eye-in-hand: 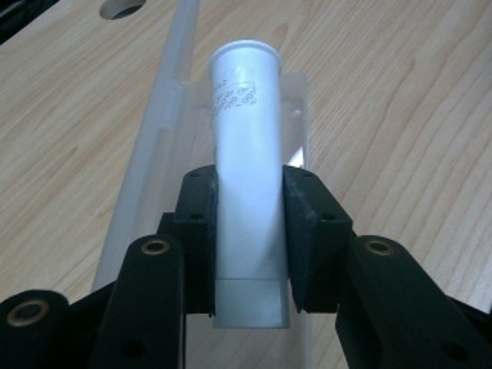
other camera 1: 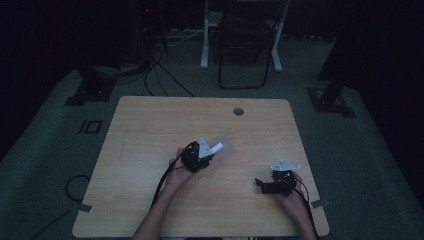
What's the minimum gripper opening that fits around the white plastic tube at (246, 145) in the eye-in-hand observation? 1.9 cm
